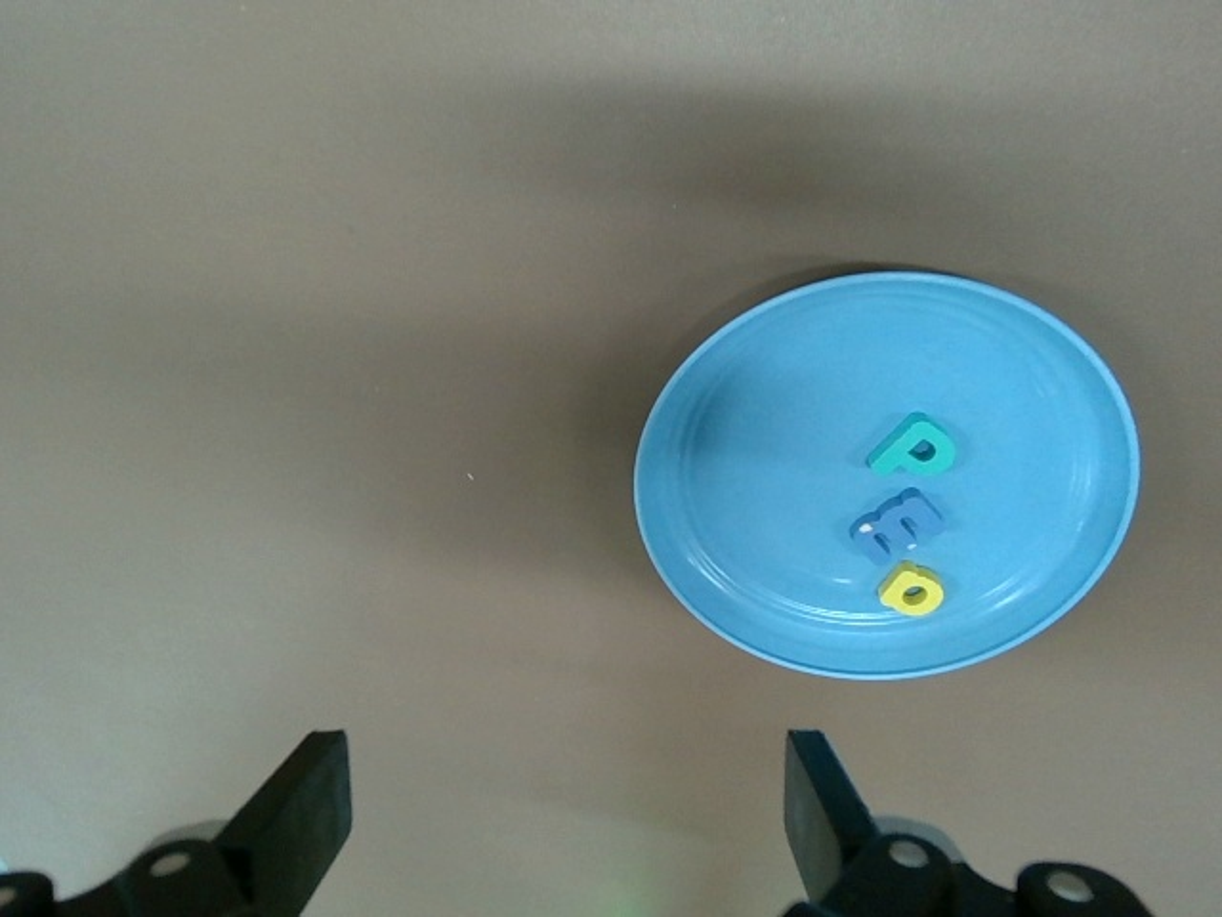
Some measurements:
Before I do anything, I need to know how wide the blue plate at (764, 480) is. In meters, please. Roughly is fine. -> approximately 0.19 m
